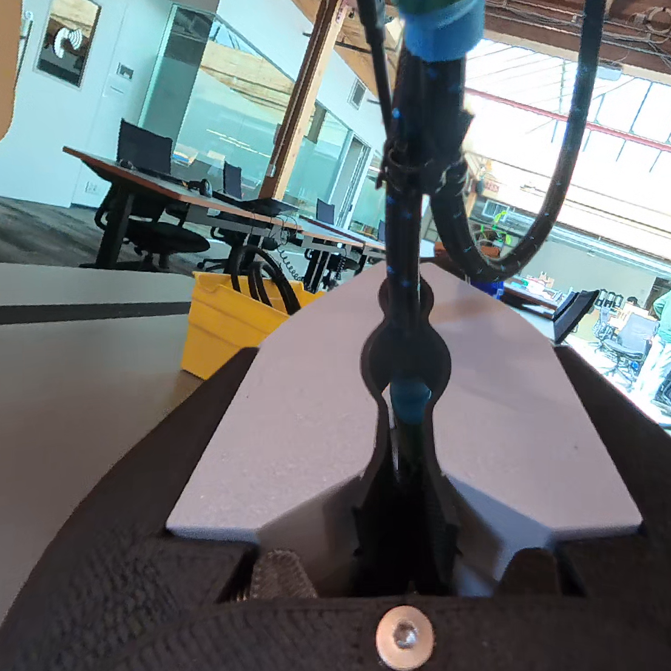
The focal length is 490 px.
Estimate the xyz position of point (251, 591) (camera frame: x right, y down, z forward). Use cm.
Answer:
(-0.9, 3.0, 6.3)

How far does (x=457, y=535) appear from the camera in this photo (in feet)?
0.236

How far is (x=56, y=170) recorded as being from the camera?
5.166 meters

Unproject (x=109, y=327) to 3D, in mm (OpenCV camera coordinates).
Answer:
(-243, -13, 597)

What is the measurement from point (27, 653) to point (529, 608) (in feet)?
0.176

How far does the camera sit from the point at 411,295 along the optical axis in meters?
0.097

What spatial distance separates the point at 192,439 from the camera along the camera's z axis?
8.2 centimetres

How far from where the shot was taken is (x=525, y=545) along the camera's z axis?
0.063 meters

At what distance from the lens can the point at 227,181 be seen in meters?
4.311

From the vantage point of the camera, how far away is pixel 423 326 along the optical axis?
0.101 metres

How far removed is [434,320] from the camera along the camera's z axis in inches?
3.92

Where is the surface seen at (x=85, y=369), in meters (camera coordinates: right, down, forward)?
(-0.213, 0.027, 0.478)

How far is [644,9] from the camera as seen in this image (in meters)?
3.397
